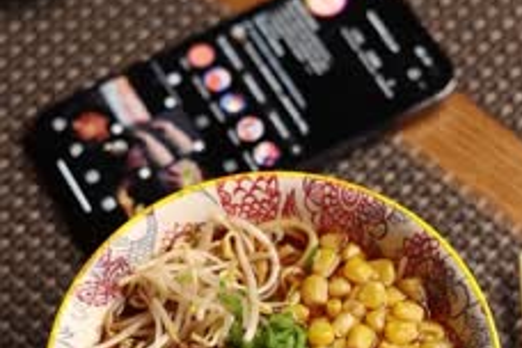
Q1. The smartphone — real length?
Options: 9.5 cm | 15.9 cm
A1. 15.9 cm

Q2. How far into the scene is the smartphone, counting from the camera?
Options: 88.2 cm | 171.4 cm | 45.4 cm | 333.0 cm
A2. 88.2 cm

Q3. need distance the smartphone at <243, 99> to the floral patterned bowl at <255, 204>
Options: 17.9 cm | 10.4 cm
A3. 10.4 cm

